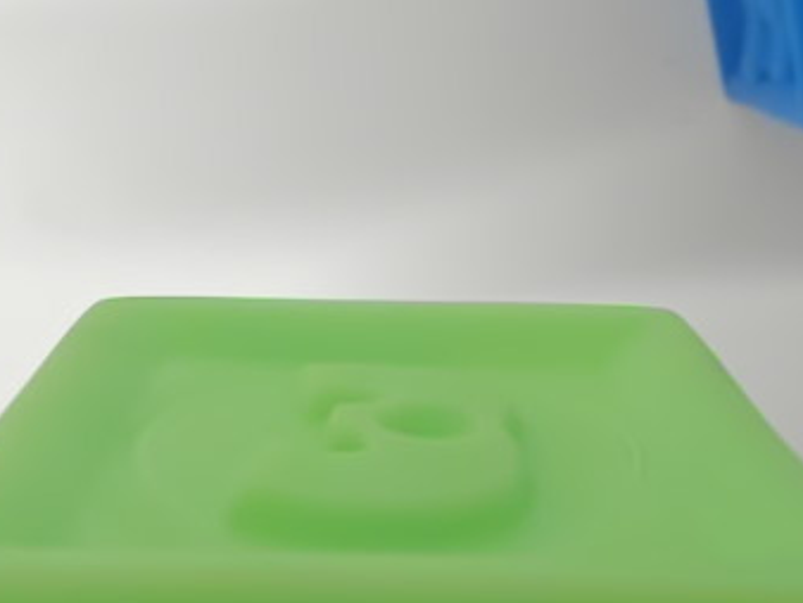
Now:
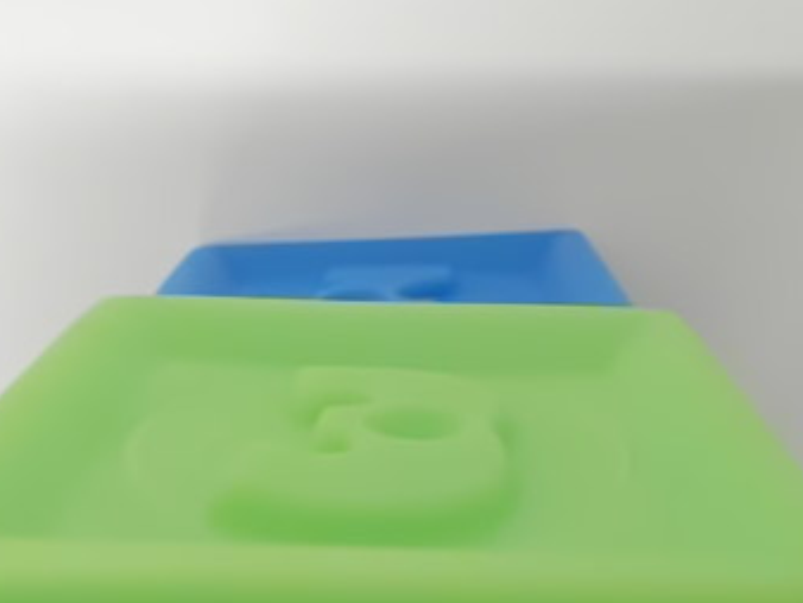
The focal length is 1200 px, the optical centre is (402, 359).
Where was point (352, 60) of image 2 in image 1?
out of view
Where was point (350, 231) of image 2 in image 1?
out of view
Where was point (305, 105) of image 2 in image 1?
out of view
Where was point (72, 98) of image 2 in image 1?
out of view
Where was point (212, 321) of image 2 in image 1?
moved
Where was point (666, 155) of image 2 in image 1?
out of view
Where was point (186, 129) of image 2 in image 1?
out of view
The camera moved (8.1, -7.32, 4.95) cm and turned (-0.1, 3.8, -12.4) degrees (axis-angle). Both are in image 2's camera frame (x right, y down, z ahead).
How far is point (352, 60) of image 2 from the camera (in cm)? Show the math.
In image 1: out of view, so can't triangulate
Depth ~ 15.9 cm
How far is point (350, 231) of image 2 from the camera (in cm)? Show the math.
In image 1: out of view, so can't triangulate
Depth ~ 16.6 cm
